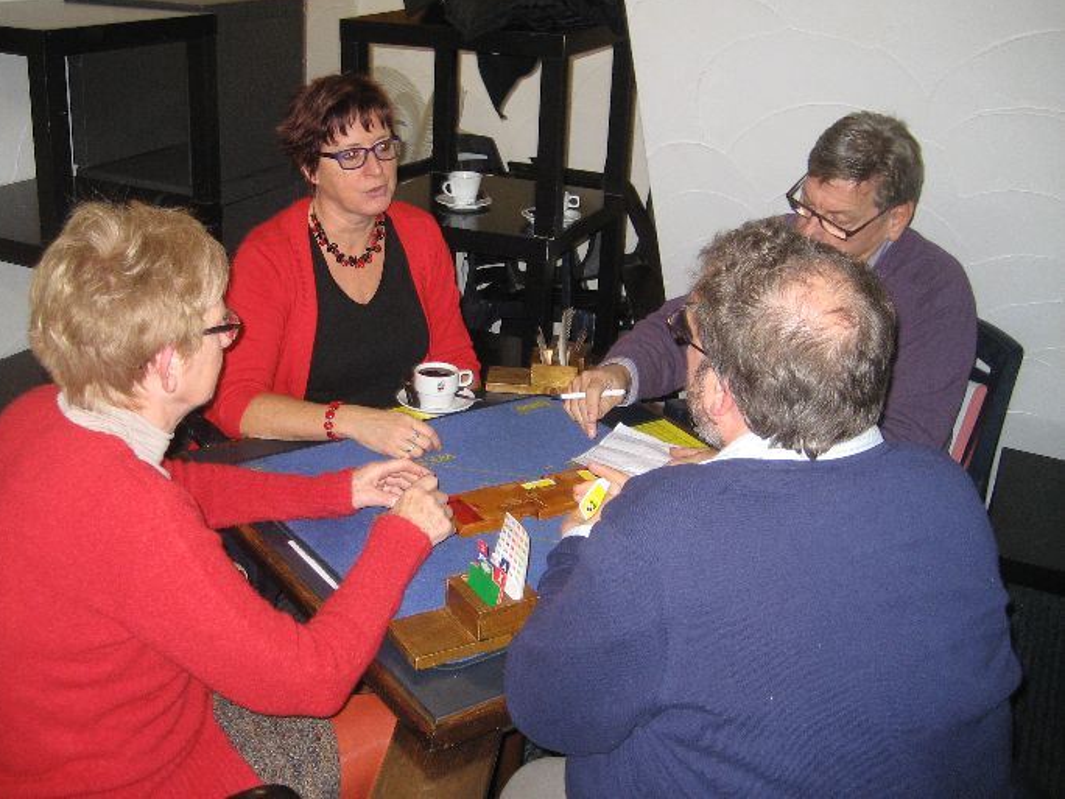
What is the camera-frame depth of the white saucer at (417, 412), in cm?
189.8
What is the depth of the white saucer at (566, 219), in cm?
272.0
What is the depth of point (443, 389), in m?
1.857
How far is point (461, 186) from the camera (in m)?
2.752
